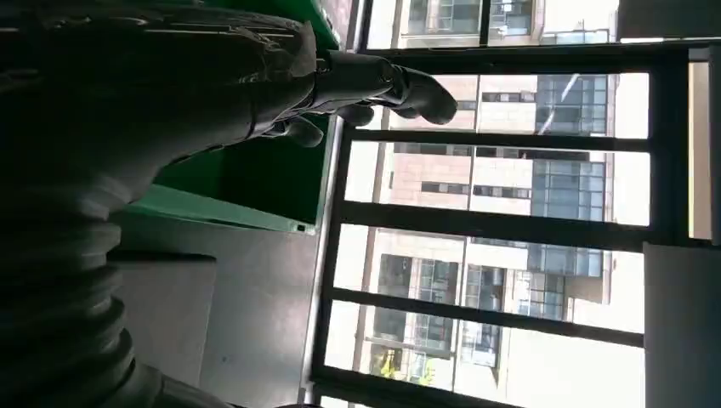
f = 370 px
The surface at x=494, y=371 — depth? 6.3 feet
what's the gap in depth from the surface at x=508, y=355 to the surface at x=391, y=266 1.0 feet
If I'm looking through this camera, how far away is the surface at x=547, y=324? 6.1 feet
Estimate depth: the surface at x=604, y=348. 5.9 feet
